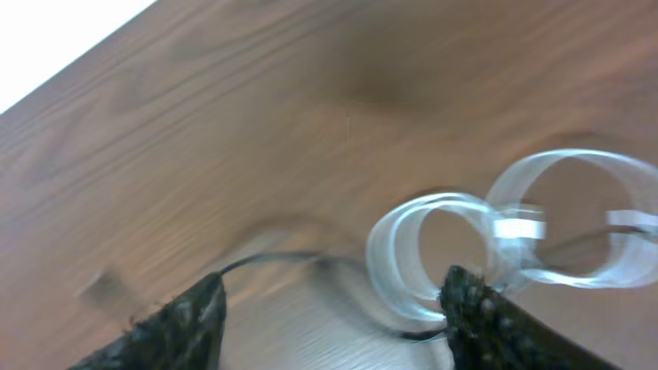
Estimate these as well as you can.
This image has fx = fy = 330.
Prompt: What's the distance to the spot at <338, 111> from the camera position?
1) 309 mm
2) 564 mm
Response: 1

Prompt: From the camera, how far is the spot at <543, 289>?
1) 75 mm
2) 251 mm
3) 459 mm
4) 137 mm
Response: 2

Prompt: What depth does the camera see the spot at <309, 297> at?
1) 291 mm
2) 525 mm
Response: 1

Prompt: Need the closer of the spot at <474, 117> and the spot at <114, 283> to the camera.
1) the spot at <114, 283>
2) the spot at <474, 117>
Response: 2

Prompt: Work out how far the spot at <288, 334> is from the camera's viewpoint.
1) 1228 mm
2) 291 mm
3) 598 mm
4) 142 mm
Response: 2

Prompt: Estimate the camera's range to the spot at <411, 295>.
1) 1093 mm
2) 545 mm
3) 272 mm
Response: 3

